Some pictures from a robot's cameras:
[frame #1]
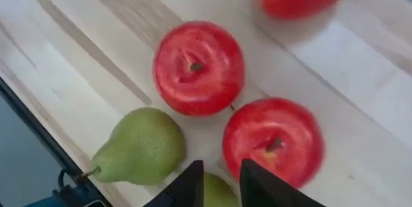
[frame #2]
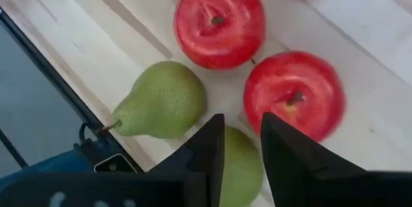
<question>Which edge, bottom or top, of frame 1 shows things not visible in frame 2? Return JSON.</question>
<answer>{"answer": "top"}</answer>
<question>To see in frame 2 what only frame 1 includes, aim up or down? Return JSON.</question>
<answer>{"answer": "up"}</answer>
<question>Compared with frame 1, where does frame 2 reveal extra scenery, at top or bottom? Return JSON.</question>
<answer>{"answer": "bottom"}</answer>
